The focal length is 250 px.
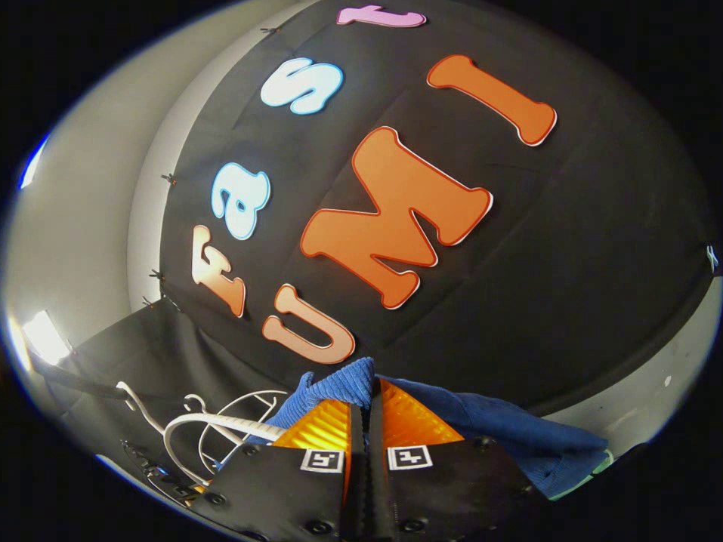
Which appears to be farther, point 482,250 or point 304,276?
point 304,276

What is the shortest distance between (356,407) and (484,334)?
0.580m

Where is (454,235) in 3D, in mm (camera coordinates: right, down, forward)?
(201, -87, 489)

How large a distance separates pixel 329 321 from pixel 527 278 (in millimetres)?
546

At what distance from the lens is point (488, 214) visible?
44.9cm

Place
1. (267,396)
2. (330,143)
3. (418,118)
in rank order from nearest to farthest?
(418,118) → (330,143) → (267,396)

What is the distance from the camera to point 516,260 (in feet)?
1.531

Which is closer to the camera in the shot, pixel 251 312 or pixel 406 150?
pixel 406 150

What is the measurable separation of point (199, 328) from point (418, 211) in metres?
1.065

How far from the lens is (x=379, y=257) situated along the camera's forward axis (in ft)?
1.831

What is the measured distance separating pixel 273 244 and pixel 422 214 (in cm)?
40.9

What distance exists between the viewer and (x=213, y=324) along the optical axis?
860mm

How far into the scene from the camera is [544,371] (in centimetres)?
55.6

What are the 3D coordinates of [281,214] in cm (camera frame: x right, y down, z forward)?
(-21.2, -17.0, 60.0)

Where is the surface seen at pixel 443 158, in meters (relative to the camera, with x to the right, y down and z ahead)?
(0.172, -0.269, 0.433)

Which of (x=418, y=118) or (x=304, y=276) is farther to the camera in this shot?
(x=304, y=276)

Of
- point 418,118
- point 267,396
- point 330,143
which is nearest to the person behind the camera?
point 418,118

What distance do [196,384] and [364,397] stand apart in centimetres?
112.6

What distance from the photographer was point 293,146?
0.524m

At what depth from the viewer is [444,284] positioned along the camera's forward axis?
1.772 ft

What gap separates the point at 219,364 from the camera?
838mm

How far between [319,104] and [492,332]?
80.5cm

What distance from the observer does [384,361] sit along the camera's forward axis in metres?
0.683
